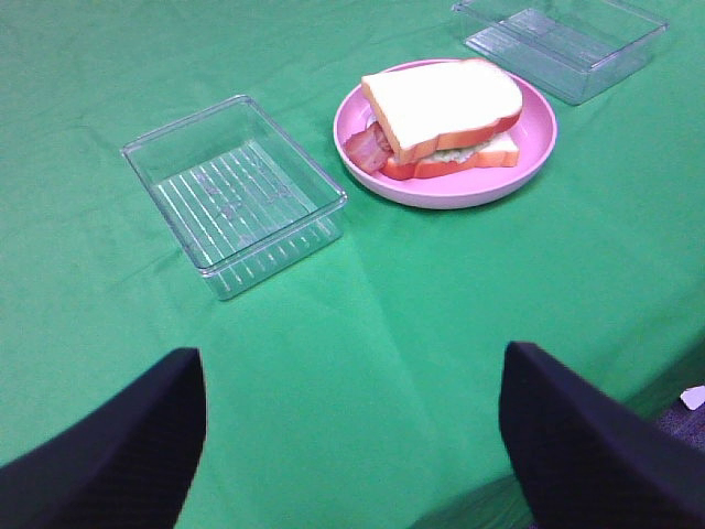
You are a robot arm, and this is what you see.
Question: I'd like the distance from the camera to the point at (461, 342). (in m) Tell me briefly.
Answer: About 0.403m.

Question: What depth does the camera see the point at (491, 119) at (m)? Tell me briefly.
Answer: That's 0.489m.

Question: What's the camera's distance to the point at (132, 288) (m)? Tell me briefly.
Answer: The depth is 0.460m.

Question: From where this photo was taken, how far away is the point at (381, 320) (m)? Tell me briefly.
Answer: Depth: 0.421m.

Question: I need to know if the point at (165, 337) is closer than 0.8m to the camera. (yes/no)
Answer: yes

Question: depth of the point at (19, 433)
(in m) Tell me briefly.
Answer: I'd say 0.383m.

